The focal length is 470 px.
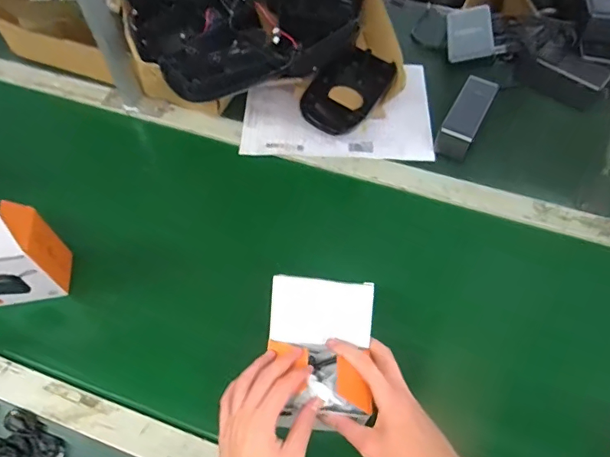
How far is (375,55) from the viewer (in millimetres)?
722

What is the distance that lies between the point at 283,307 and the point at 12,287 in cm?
35.7

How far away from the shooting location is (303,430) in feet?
1.308

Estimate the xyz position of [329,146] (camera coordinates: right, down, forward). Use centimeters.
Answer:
(3.8, -12.7, 72.4)

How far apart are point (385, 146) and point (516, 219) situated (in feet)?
0.713

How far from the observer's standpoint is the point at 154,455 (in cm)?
49.9

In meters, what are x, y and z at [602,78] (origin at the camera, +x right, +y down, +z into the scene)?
(0.465, -0.234, 0.733)

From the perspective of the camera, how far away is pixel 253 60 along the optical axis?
1.941 feet

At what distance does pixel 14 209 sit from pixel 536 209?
0.658 meters

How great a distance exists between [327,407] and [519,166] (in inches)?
19.32

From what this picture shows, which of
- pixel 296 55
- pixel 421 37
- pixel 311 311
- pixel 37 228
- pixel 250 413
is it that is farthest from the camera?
pixel 421 37

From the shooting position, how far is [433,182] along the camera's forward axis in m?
0.700

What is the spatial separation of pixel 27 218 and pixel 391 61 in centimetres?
54.1

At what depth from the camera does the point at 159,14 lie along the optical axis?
687mm

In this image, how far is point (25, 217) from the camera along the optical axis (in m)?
0.521

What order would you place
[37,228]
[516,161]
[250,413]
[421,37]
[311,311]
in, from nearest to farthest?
[250,413]
[311,311]
[37,228]
[516,161]
[421,37]

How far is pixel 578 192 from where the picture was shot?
0.684 meters

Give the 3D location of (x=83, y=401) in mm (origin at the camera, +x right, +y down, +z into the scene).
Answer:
(-248, 193, 525)

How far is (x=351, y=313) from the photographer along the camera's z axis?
0.450m

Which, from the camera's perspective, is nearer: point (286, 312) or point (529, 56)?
point (286, 312)

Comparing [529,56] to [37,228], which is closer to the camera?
[37,228]

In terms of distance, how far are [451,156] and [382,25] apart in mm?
233

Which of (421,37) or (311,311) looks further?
(421,37)
